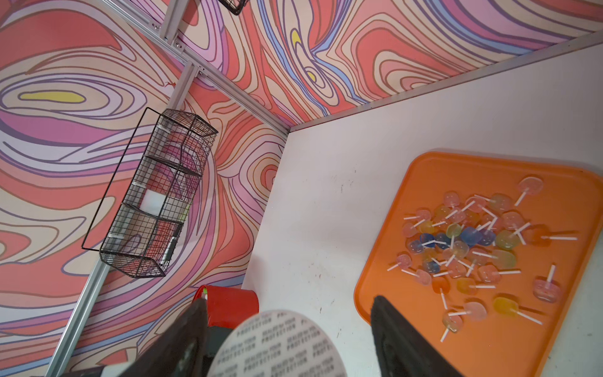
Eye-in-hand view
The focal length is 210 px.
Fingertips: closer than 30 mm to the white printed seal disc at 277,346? Yes.
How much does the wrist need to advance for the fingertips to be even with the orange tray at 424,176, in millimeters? 296
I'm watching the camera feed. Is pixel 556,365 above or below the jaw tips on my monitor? Below.
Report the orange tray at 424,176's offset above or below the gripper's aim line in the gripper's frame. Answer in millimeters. down: 68
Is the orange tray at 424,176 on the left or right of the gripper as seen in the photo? right
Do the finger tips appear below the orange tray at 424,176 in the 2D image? Yes.
